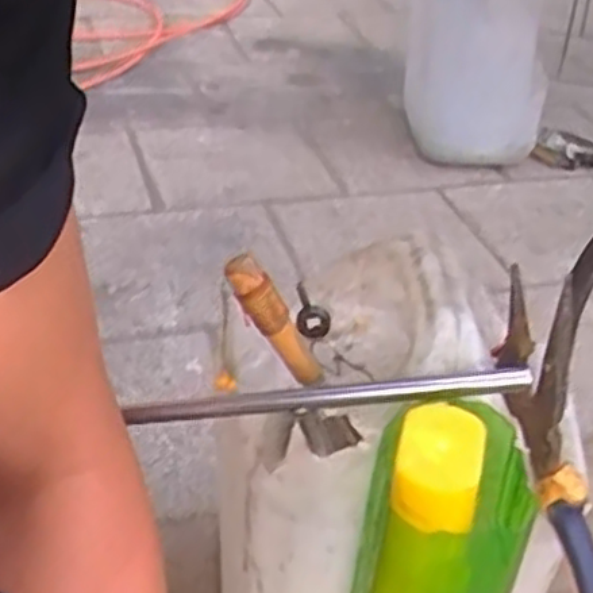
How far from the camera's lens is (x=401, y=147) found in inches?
50.68

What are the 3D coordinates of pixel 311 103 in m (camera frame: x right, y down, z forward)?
(0.023, -0.298, 1.376)

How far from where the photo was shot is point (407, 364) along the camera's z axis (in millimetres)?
369

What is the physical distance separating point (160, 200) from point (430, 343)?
806mm

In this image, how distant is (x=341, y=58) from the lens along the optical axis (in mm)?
1591

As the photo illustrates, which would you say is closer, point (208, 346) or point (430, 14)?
point (208, 346)

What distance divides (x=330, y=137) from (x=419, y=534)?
40.13 inches

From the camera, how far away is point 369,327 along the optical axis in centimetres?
46.5

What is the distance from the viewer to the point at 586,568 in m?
0.37

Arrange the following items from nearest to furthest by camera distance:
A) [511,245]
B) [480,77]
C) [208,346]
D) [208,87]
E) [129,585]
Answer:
1. [129,585]
2. [208,346]
3. [511,245]
4. [480,77]
5. [208,87]

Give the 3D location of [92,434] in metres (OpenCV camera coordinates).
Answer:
(-0.080, 0.054, 0.350)

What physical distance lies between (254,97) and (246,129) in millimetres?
103

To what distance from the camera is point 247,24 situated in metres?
1.66

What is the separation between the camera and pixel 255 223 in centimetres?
106.9

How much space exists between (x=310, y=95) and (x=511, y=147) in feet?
1.16

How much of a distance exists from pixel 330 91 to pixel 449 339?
1.11 meters

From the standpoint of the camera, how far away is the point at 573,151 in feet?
4.06

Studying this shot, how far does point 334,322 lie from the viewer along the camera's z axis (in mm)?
470

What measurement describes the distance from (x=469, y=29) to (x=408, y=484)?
918 millimetres

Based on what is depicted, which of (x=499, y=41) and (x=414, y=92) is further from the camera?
(x=414, y=92)

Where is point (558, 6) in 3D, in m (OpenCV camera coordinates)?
(0.474, -0.525, 1.594)

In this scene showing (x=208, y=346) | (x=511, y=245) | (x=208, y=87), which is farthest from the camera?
(x=208, y=87)

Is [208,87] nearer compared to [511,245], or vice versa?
[511,245]
